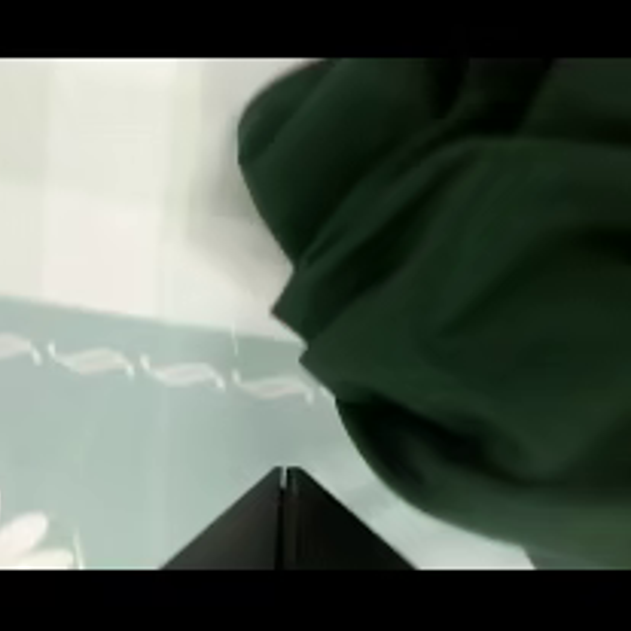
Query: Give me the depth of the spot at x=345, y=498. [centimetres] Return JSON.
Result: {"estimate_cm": 31.0}
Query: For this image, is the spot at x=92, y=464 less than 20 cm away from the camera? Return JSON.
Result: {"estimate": false}
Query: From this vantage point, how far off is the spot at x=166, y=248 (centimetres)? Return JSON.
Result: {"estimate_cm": 26.7}
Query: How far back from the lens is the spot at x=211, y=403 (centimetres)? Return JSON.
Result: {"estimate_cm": 29.0}
